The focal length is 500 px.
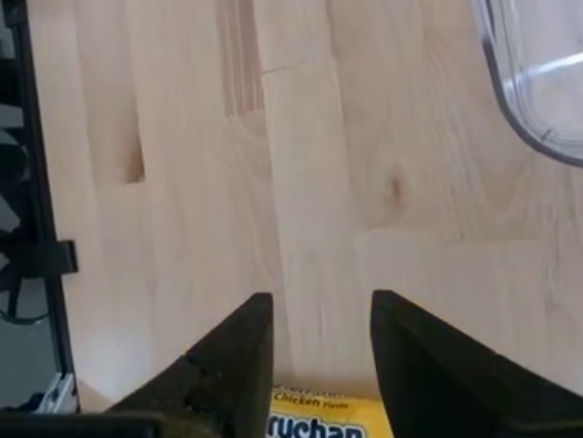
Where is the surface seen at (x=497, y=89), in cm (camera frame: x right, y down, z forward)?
(10.2, -6.4, 25.1)

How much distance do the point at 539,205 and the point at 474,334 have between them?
74 millimetres

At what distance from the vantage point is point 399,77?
268 millimetres

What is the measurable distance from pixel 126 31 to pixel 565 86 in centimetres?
26.6

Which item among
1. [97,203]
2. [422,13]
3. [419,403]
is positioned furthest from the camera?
[97,203]

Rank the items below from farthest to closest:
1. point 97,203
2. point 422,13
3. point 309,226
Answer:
point 97,203 → point 309,226 → point 422,13

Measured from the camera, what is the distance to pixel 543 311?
0.251 meters

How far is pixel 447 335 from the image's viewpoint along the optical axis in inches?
3.26

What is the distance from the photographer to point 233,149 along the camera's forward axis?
30.9cm

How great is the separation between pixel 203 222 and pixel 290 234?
0.061 metres

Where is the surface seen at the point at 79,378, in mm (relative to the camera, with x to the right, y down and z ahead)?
(-164, 123, 374)

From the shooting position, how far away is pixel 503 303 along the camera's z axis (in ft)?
0.845

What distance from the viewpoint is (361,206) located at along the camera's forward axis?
0.923 ft

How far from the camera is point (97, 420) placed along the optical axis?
3.4 centimetres

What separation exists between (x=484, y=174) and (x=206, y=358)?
0.718 ft

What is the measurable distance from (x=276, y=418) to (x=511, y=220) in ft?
0.546

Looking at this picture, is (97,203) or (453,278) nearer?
(453,278)

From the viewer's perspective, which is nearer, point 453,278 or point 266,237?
point 453,278

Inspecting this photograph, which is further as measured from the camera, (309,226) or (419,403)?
(309,226)

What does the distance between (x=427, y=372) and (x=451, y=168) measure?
202mm

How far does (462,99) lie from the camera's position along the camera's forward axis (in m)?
0.258

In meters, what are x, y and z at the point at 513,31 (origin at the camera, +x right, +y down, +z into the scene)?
(0.108, -0.091, 0.246)

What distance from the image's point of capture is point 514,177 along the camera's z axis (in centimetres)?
25.1
